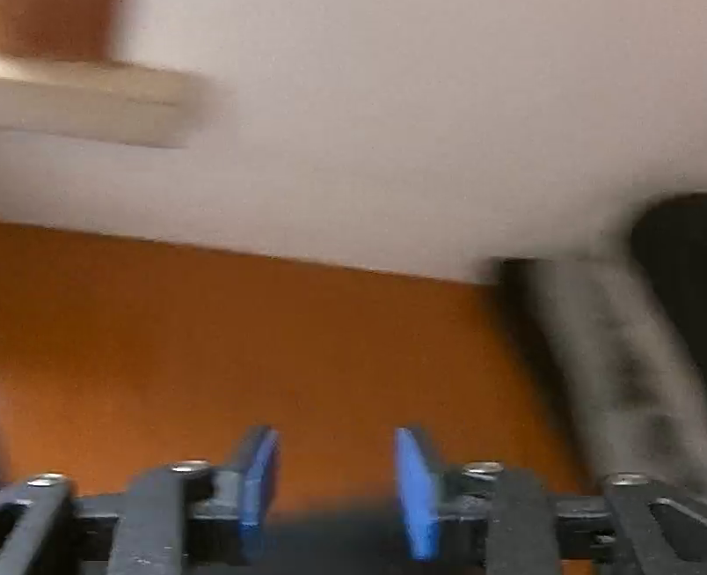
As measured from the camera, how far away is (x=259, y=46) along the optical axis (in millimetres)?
309

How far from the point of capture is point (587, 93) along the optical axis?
37.0cm

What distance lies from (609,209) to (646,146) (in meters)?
0.052

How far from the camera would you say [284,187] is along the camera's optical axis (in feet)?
1.206

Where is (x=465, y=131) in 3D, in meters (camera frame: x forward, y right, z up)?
(0.370, 0.066, 0.090)

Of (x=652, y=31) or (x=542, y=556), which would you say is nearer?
(x=542, y=556)

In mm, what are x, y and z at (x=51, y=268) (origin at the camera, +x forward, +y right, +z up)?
(330, -164, 10)

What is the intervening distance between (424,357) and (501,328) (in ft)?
0.240

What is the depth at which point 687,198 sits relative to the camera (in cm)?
39.8

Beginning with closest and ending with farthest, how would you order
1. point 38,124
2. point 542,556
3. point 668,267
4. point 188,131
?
point 542,556 < point 38,124 < point 188,131 < point 668,267

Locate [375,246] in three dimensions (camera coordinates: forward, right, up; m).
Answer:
(0.410, 0.014, 0.026)

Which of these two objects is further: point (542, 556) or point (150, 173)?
point (150, 173)

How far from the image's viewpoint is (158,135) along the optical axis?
11.52 inches

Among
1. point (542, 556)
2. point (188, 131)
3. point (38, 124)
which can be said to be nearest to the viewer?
point (542, 556)

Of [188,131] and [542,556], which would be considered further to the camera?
[188,131]

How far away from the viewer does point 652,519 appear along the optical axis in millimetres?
74

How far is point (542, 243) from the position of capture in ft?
1.441

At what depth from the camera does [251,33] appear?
30.3 cm

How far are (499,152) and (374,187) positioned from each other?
0.080 metres

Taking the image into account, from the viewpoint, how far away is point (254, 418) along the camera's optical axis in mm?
312

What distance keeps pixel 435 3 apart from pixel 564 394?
235mm

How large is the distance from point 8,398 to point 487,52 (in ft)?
0.990

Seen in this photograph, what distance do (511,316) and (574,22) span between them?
19.3cm
